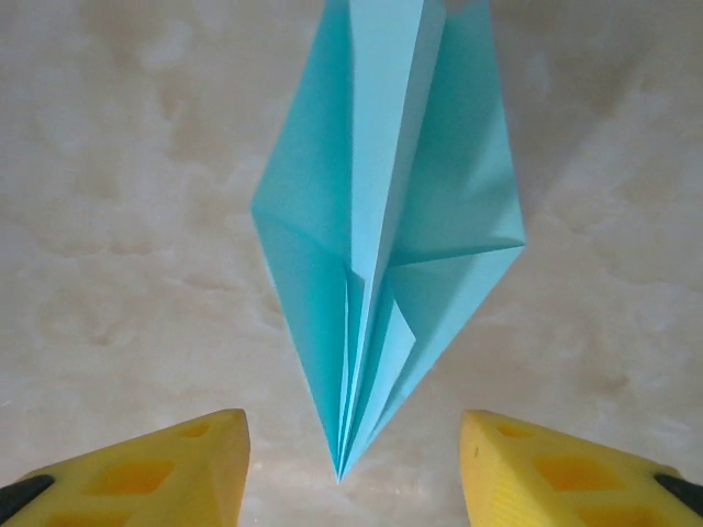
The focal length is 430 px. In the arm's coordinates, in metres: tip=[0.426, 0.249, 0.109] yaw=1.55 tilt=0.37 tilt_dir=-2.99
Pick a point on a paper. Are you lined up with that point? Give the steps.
Paper: at (387, 205)
Going straight down, the gripper lands at: (365, 345)
Offset right in the image ≈ 0.008 m
Offset up in the image ≈ 0.052 m
Image right, in the arm's axes = (cos(yaw), sin(yaw)) = (cos(1.55), sin(1.55)) = (0.021, 1.000)
Image up, in the arm's axes = (-sin(yaw), cos(yaw)) = (-1.000, 0.021)
Move = offset right · image right + offset up · image up = 0.008 · (0.021, 1.000) + 0.052 · (-1.000, 0.021) = (-0.052, 0.009) m
New position = tip + move = (0.426, 0.249) + (-0.052, 0.009) = (0.374, 0.258) m
Distance to move = √((-0.052)² + 0.009²) = 0.053 m
Lined up (within 0.02 m)? 0.053 ≥ 0.02, so no
